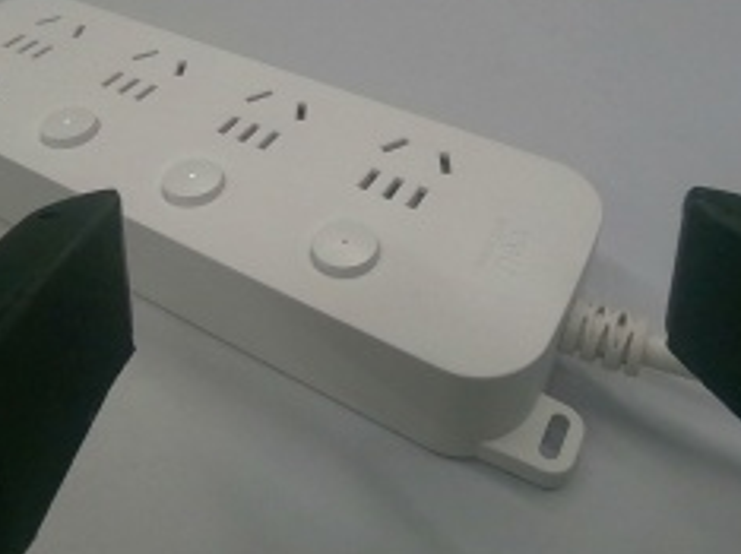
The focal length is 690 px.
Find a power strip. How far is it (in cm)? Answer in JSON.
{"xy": [242, 182], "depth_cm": 16.6}
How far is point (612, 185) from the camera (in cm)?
20.8
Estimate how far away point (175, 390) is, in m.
0.160
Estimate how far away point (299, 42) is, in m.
0.270
